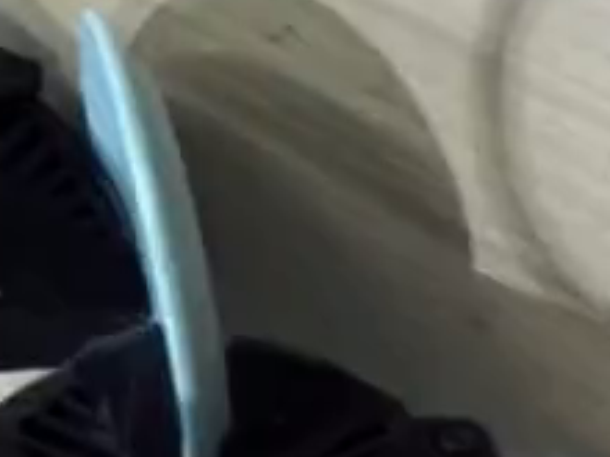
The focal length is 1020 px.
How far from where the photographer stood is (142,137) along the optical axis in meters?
0.176

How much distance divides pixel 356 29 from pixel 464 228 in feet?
0.139

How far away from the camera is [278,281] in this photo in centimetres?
23.0

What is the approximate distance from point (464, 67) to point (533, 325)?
0.159 ft

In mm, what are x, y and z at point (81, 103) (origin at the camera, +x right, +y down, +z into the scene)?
(-55, -31, 247)

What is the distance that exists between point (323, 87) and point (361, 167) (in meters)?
0.018

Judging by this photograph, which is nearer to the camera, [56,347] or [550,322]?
[550,322]

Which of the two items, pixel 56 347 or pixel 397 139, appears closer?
pixel 397 139

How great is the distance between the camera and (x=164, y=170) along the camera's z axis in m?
0.174

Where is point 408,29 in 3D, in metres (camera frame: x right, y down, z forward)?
(0.018, -0.035, 0.187)

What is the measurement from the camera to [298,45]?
0.204 m

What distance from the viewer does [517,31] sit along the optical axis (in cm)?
17.4

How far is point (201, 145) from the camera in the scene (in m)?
0.231

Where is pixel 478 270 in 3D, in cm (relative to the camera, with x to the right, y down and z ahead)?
(3.2, 0.8, 19.4)

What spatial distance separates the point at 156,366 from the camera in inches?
6.84

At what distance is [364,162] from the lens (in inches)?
7.98

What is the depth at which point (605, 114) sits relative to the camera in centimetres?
16.9

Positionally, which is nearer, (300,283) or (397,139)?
(397,139)

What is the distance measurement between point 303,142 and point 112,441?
7.8cm

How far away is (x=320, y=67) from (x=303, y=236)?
0.124 ft
